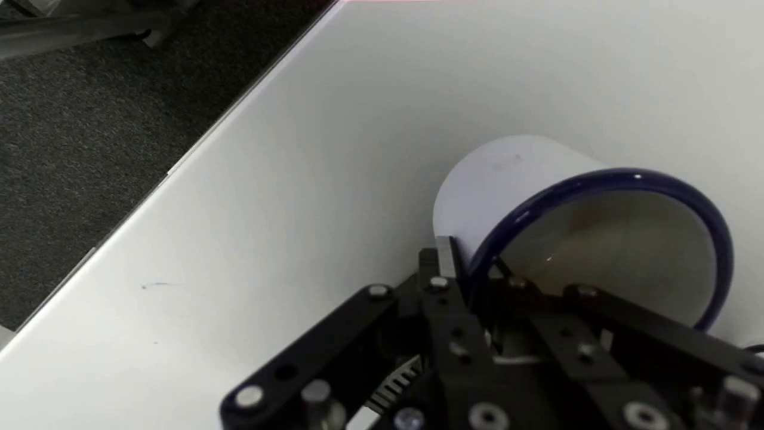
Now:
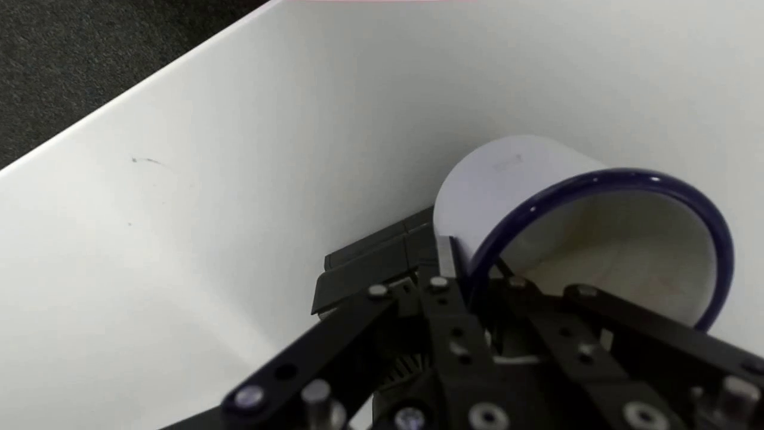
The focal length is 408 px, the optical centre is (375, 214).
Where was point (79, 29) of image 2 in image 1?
[62, 122]
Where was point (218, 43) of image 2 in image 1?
[192, 166]
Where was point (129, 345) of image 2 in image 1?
out of view
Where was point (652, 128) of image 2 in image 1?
[637, 128]
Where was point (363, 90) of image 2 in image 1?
[341, 170]
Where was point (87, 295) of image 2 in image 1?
[135, 412]
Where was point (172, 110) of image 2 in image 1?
[165, 235]
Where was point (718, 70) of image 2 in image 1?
[689, 58]
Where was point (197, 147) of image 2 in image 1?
[199, 261]
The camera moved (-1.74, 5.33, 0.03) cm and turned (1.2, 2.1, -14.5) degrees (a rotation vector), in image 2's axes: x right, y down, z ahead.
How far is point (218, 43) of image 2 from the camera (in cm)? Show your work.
Match in image 1: (192, 166)
Lens distortion: small
Without the rotation = (192, 166) rotated by (-1.2, -2.1, 14.5) degrees = (192, 127)
Parallax in y = 127 − 43 = 84 px
Pixels from centre = 127 − 214 = -87 px
Depth = (focal length × move down − pixels from centre × move ahead) ÷ parallax = (408 × 5.33 − (-87) × 0.03) ÷ 84 = (2174.64 − (-2.61)) ÷ 84 = 2177.25 ÷ 84 = 25.9 cm
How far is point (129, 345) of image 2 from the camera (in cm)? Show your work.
Match in image 1: out of view, so can't triangulate
Estimated depth ≈ 37.6 cm
